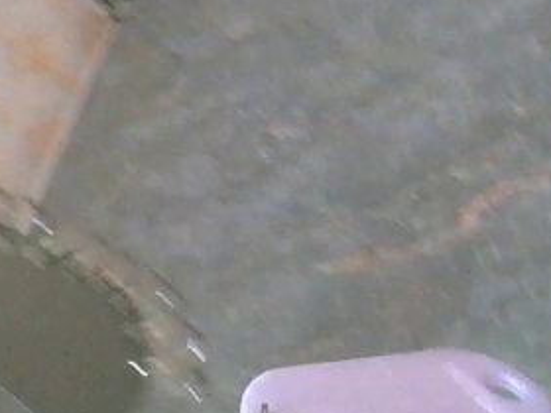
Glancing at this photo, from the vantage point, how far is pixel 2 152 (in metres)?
0.796

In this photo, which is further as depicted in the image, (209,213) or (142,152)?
(142,152)

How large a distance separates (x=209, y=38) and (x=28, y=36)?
0.257 metres

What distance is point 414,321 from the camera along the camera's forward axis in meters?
0.412

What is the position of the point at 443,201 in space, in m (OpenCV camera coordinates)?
(0.095, -0.003, 0.435)

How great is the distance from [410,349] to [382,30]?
233mm

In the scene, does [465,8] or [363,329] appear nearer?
[363,329]

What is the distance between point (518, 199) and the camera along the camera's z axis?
1.331 ft

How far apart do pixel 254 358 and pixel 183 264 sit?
0.109 meters

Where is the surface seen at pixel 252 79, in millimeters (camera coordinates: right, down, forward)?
(-18, -99, 600)

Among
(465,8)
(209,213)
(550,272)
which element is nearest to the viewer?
(550,272)

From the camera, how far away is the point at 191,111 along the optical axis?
0.632m

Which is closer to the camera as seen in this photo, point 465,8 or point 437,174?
point 437,174

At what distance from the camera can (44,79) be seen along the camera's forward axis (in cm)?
83.0

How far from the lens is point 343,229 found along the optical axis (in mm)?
472

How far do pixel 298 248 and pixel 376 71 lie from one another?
132mm

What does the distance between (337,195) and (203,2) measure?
0.295 meters

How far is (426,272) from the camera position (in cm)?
42.1

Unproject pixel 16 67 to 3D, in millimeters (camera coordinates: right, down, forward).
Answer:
(-272, -146, 804)

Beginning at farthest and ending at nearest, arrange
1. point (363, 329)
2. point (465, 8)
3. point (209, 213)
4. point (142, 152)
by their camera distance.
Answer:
point (142, 152) > point (209, 213) > point (465, 8) > point (363, 329)

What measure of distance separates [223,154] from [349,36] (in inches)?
5.00

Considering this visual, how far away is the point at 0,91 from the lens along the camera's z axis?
0.794 metres

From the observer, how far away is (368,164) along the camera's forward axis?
0.483 m
